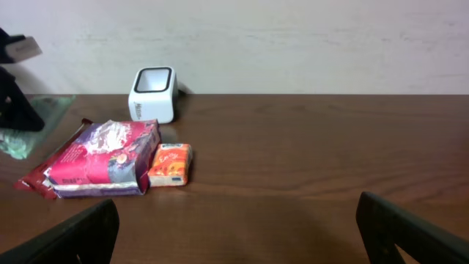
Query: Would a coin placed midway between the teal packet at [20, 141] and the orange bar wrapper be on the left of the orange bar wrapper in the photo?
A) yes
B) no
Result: A
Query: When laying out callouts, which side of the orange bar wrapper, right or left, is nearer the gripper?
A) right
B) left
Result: A
